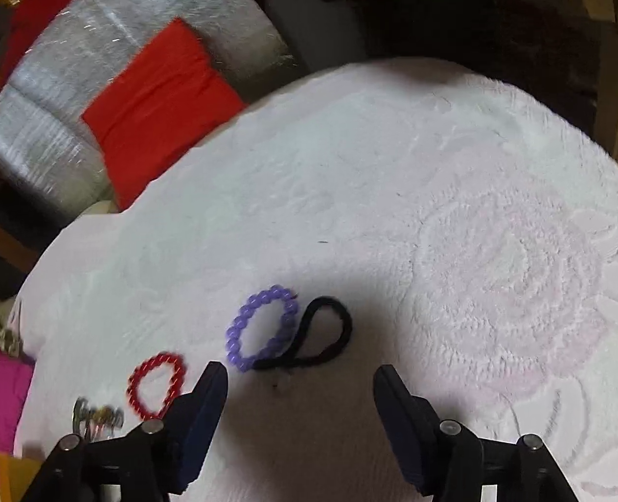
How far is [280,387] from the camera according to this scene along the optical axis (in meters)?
0.164

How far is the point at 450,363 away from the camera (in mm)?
129

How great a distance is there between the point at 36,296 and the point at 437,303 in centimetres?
83.4

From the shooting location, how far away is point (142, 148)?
62.5 centimetres

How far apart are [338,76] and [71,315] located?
0.596 m

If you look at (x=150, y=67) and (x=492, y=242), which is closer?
(x=492, y=242)

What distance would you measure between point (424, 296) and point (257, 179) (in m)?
0.215

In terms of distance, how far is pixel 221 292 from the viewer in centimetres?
23.1

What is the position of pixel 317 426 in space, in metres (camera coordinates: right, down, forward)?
(0.005, 0.092, 0.140)

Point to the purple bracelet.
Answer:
(241,320)

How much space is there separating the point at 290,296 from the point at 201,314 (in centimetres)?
8.2

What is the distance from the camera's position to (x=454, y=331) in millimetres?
137

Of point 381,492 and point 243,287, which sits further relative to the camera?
point 243,287

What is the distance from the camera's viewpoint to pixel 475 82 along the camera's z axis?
0.251m

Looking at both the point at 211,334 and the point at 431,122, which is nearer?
the point at 211,334

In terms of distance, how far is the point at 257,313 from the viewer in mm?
203

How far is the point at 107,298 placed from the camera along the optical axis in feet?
1.128

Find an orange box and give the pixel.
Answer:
(14, 477)

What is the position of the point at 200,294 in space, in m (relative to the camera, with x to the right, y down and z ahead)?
(-0.091, 0.036, 0.241)
